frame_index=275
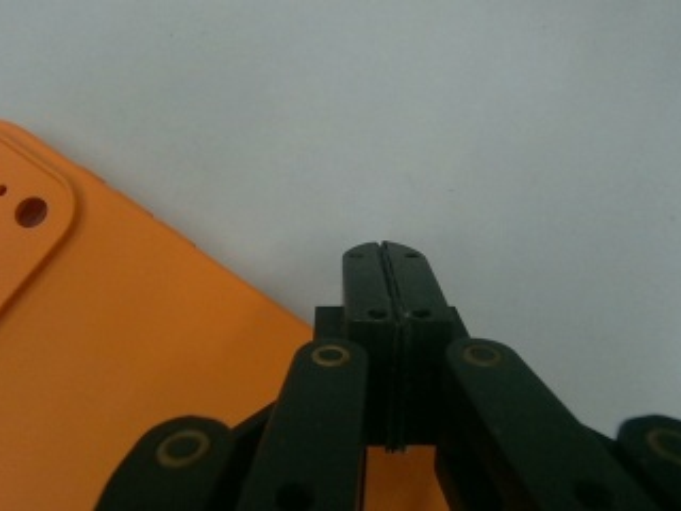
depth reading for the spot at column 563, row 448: 5 cm.
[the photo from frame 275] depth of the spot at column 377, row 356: 7 cm.
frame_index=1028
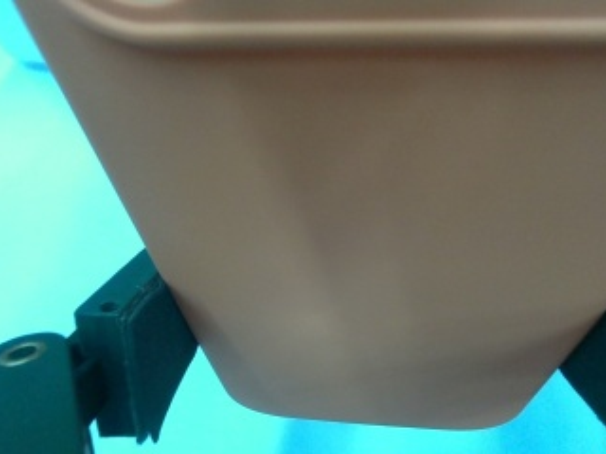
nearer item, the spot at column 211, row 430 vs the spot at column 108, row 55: The spot at column 108, row 55.
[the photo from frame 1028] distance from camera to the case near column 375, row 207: 5 cm.
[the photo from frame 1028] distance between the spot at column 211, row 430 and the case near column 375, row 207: 14 cm.
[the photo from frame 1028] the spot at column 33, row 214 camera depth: 22 cm.
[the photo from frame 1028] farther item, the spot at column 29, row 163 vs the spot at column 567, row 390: The spot at column 29, row 163.
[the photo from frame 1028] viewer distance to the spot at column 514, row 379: 8 cm.
